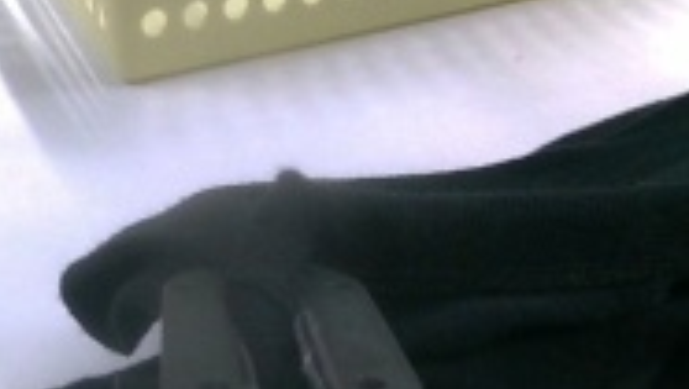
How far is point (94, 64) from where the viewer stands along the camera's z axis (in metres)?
0.29

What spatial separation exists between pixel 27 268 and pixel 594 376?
141mm

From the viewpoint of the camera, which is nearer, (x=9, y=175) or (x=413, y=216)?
(x=413, y=216)

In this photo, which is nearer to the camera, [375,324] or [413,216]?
[375,324]

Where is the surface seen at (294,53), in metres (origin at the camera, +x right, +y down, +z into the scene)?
(-0.020, -0.052, 0.309)

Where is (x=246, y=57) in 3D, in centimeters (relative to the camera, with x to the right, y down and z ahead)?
(-3.7, -5.0, 30.1)

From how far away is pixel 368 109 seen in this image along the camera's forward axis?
0.928 ft

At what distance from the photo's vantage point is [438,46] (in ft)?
1.06

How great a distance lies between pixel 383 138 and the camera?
270 millimetres

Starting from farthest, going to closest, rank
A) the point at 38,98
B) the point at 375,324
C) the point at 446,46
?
the point at 446,46, the point at 38,98, the point at 375,324

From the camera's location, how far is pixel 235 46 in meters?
0.30

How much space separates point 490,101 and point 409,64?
3.4 centimetres

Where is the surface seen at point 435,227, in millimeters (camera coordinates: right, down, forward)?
(16, 6, 155)

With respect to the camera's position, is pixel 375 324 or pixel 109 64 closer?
pixel 375 324

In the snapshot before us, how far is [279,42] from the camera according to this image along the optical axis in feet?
1.00

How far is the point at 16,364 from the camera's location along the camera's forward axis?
0.594 feet

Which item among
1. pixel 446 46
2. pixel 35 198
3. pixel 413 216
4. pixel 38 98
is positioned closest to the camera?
pixel 413 216

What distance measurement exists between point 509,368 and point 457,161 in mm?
107

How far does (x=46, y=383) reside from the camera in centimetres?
17.7

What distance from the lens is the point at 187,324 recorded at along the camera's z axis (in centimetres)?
9.2

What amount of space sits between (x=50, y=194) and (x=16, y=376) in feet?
0.23

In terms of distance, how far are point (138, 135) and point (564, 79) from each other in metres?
0.15

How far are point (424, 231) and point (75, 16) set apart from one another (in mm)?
222
